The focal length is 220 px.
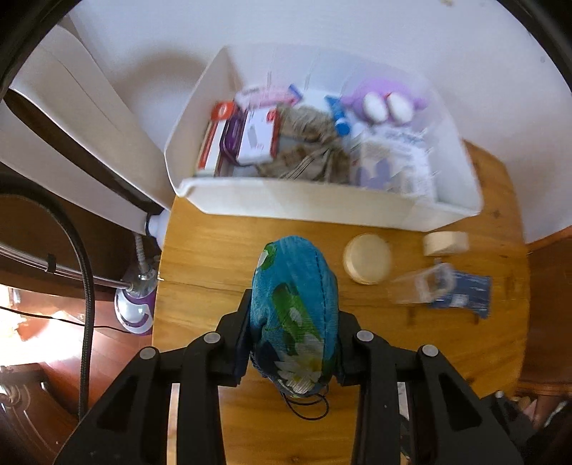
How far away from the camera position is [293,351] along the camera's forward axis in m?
0.075

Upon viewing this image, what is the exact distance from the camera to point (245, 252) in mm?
266

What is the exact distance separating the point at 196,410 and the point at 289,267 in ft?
0.207

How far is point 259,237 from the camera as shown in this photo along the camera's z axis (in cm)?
27.0

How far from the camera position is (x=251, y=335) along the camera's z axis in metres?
0.087

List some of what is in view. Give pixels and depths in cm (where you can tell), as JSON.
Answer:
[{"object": "blue floral drawstring pouch", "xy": [295, 315], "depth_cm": 7.8}, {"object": "white bin", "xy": [322, 206]}]

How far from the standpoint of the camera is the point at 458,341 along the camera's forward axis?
21.4cm

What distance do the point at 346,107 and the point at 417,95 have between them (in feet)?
0.442

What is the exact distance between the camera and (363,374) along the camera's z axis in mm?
65

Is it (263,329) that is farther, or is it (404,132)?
(404,132)

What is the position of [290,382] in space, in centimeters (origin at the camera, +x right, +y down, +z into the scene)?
(0.2, 5.8, 7.5)

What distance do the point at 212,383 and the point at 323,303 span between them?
5.0cm

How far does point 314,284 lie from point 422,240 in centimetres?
25.8

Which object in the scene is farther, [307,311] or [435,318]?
[435,318]

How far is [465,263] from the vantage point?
247 millimetres

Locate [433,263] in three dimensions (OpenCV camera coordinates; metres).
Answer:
(0.206, 0.034, 0.255)

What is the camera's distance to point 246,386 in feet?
0.731
